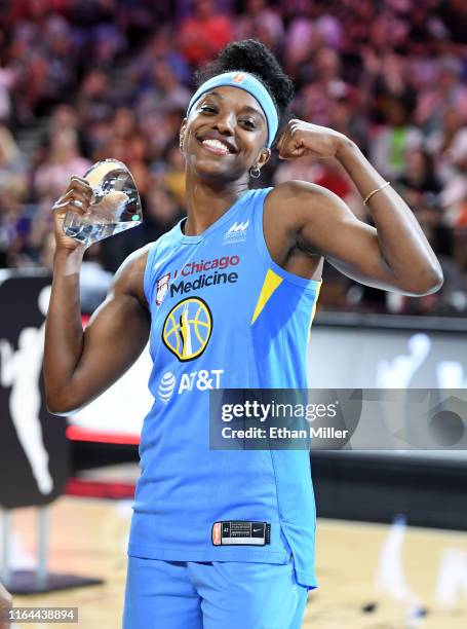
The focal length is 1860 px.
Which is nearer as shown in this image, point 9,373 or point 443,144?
point 9,373

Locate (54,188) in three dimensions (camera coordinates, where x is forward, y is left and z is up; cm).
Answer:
(1779, 171, 121)

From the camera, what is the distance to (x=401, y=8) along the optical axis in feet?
62.1

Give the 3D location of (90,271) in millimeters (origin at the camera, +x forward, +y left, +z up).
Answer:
(14124, 1086, 324)

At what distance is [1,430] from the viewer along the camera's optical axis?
30.1 ft

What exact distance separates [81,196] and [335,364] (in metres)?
7.35

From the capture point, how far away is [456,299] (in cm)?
1215

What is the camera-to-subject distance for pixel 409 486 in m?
11.2

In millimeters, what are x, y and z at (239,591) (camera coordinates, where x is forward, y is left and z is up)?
(3817, -13, -569)

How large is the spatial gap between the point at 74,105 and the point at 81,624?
15129 mm

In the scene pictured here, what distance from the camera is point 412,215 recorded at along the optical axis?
393 cm

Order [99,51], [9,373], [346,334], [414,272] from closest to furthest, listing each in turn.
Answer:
1. [414,272]
2. [9,373]
3. [346,334]
4. [99,51]

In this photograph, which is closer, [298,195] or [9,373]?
[298,195]

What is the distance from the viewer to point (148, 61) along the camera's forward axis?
71.2 feet

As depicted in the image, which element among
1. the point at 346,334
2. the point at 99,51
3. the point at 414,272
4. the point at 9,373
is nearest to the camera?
the point at 414,272

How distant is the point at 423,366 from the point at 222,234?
7.09m

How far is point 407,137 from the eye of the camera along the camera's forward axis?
17.0 meters

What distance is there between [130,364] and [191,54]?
1646cm

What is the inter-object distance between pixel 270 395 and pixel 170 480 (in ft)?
0.94

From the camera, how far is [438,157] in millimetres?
15754

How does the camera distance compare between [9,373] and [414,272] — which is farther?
[9,373]

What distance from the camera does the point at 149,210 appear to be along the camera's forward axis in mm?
15878

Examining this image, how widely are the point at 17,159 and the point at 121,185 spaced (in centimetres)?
1616
